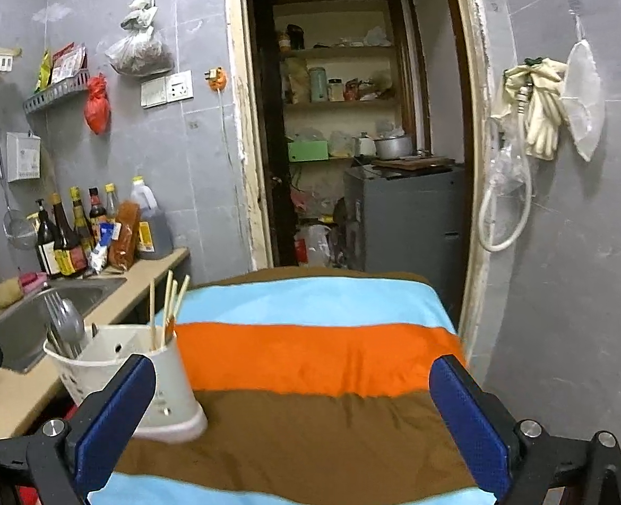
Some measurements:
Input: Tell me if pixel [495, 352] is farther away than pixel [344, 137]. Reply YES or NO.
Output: NO
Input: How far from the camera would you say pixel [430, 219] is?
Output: 130.9 centimetres
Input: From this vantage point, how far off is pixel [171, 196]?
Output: 93.2 centimetres
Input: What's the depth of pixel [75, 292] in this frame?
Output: 75.6 centimetres
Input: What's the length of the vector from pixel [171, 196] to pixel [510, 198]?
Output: 103.8 centimetres
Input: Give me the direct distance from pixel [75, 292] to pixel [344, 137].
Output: 185.3 centimetres
